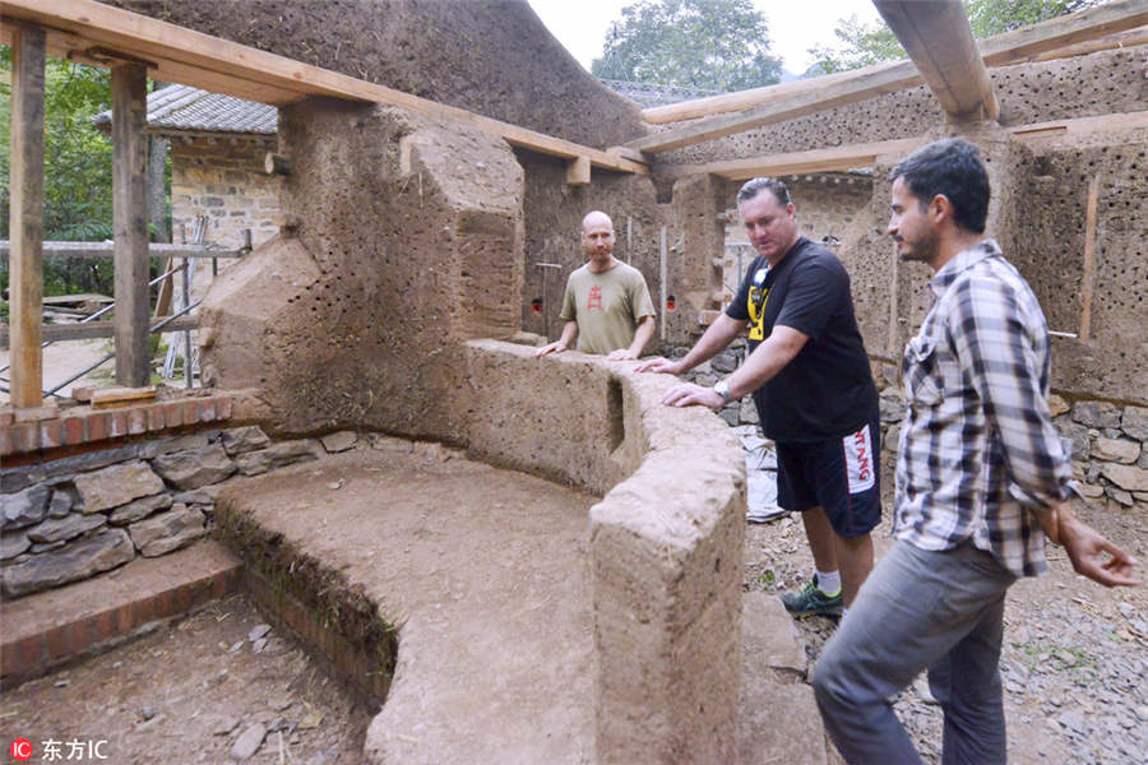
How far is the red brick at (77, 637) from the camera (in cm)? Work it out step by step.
Edge pixels: (78, 620), (78, 653)
Actual span ≈ 14.2 cm
Span in the image = 653 - 620 = 33 px
Focal length ≈ 670 px
Depth = focal length × actual span / span in the image = 670 × 14.2 / 33 = 288.3 cm
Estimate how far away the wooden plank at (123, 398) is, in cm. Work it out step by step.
Edge pixels: (90, 400), (157, 393)
Actual span ≈ 32.8 cm
Span in the image = √((157 - 90)² + (400 - 393)²) = 67 px
Depth = focal length × actual span / span in the image = 670 × 32.8 / 67 = 328.0 cm
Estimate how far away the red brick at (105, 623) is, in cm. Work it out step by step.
Edge pixels: (105, 611), (105, 638)
Actual span ≈ 12.1 cm
Span in the image = 638 - 611 = 27 px
Depth = focal length × actual span / span in the image = 670 × 12.1 / 27 = 300.3 cm
